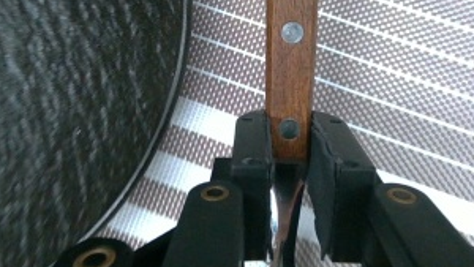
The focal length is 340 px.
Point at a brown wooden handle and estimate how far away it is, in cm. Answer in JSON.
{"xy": [283, 100], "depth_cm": 8.9}
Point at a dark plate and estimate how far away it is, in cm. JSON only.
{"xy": [56, 7], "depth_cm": 13.6}
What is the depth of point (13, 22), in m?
0.14
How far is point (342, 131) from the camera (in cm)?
8.7
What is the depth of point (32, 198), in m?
0.12
